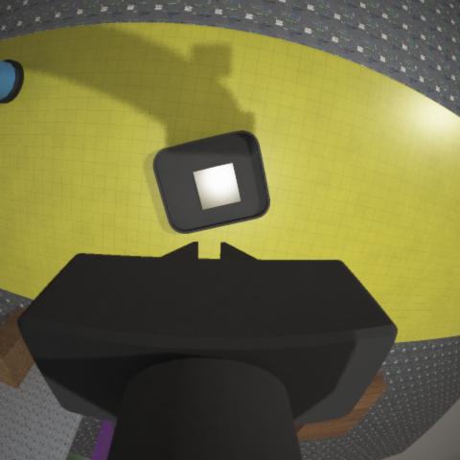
how far r the fingers from the tray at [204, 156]
Looks like 29.1 centimeters.
What is the current distance between the fingertips and the tile?
28.7 centimeters away.
Point [331, 77] — how far ahead of the fingertips along the approach axis?
That'd be 29.2 centimeters.
Tell me which way, left or right, the TCP should go for point [143, 36].
Confirmed: left.
Which direction and how far sideways to align the fingertips with point [379, 182]?
That's 31.3 centimeters right.
